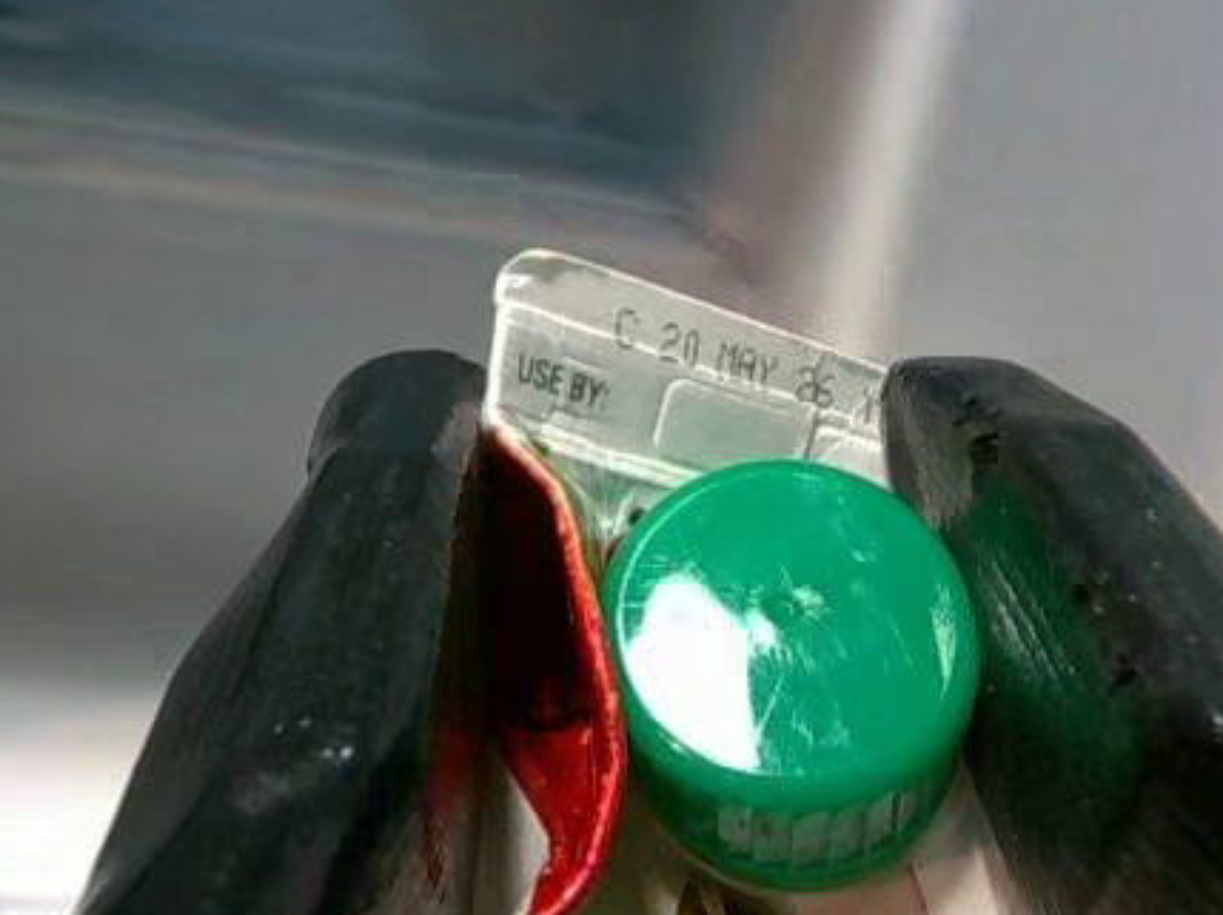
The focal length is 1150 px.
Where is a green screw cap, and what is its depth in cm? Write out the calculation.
Position in the image: (791, 665)
Opposite edges: (759, 462), (843, 884)
Size in the image = √((843 − 759)² + (884 − 462)²) = 430 px
Real size ≈ 2.7 cm
Distance from the camera = focal length × real size ÷ size in the image = 1150 × 2.7 ÷ 430 = 7.2 cm
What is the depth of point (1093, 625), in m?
0.06
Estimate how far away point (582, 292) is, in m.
0.10
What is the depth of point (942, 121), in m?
0.25
